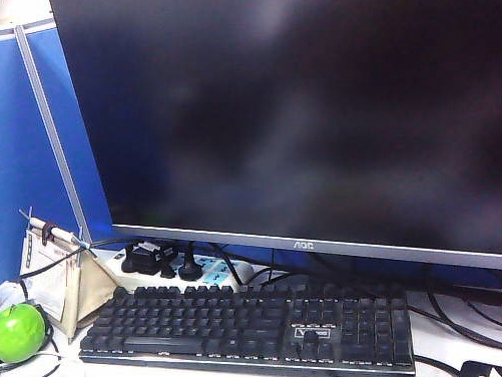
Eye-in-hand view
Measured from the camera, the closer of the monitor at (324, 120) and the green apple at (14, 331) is the monitor.
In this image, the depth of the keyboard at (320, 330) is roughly 0.563 m.
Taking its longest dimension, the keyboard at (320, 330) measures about 0.423 m.
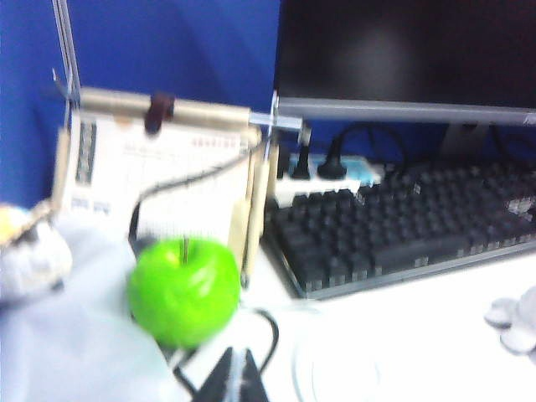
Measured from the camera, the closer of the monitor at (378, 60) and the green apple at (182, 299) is the green apple.
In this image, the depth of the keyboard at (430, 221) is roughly 0.418 m.
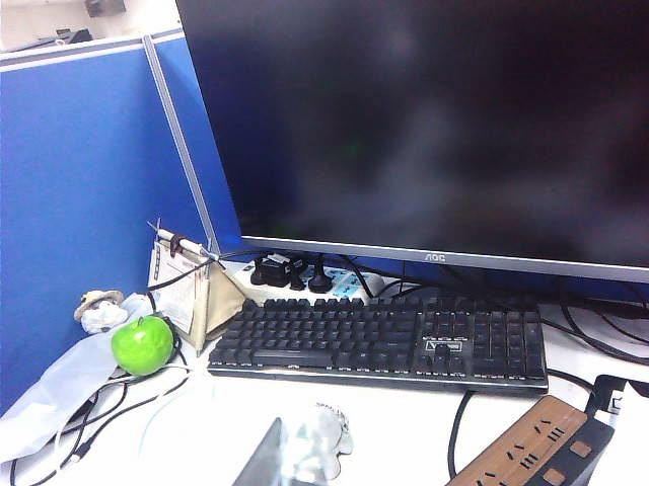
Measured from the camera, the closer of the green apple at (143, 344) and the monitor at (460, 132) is the monitor.
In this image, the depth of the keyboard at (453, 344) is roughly 0.558 m.
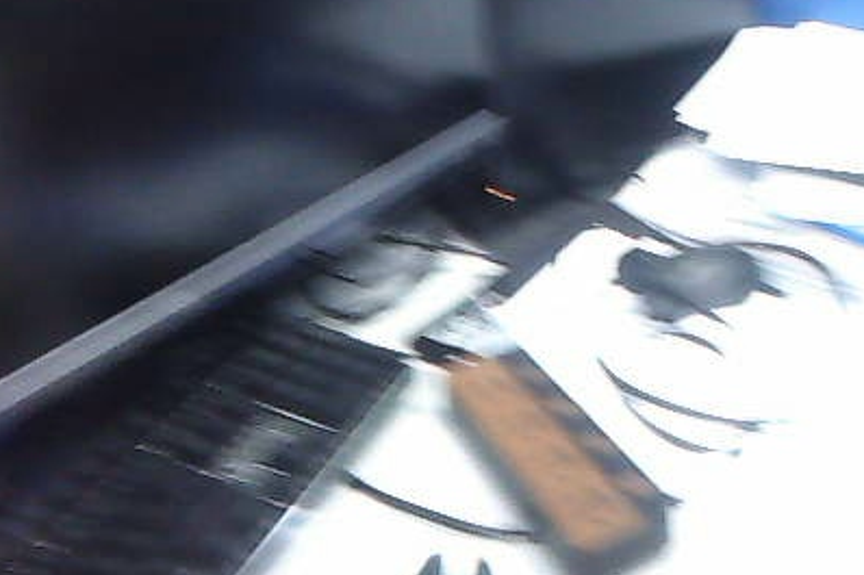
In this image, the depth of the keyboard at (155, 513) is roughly 0.570 m.
